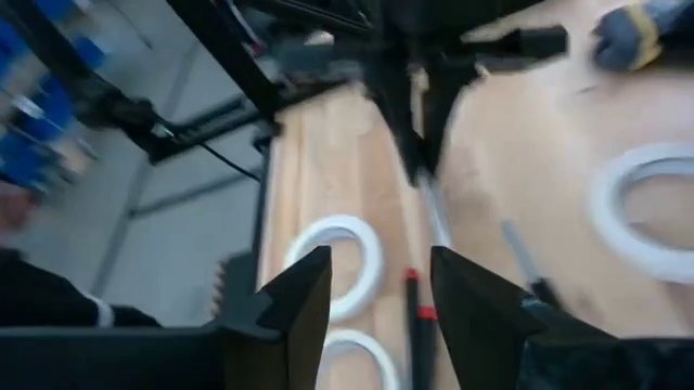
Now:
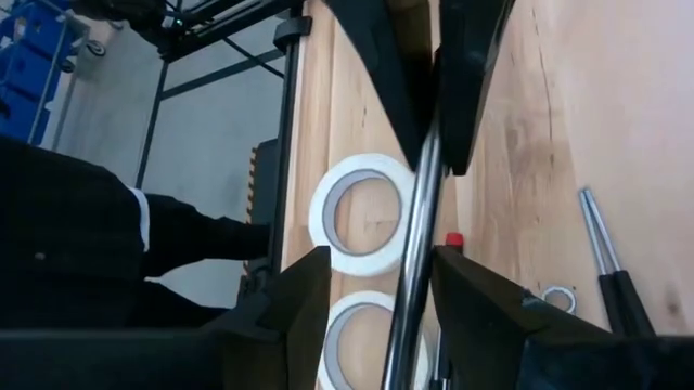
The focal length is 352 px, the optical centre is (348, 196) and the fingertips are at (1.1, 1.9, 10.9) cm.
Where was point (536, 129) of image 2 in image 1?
[463, 187]
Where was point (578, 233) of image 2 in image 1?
[504, 255]
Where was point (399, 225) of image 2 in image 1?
[364, 270]
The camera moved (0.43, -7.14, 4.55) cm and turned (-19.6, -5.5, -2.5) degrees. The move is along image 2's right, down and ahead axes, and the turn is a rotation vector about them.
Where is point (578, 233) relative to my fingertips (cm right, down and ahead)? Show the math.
Match in image 1: (504, 255)
Lens distortion: small
Corrected for the turn = (504, 255) rotated by (19.6, 5.5, 2.5) degrees = (546, 141)
Shift in y = 141 - 233 = -92 px
Pixels from centre = 141 - 196 = -55 px
Depth = (focal length × move down - pixels from centre × move ahead) / shift = (352 × (-7.14) - (-55) × 4.55) / (-92) = (-2513.28 - (-250.25)) / (-92) = -2263.03 / (-92) = 24.6 cm
Right of the camera ≈ 16.3 cm
Down from the camera ≈ 2.6 cm
From the fingertips = (right, down, depth) - fingertips = (16.3, 2.6, 24.6) - (1.1, 1.9, 10.9) = (15.2, 0.7, 13.7) cm
Would the fingertips close on that exact spot? no
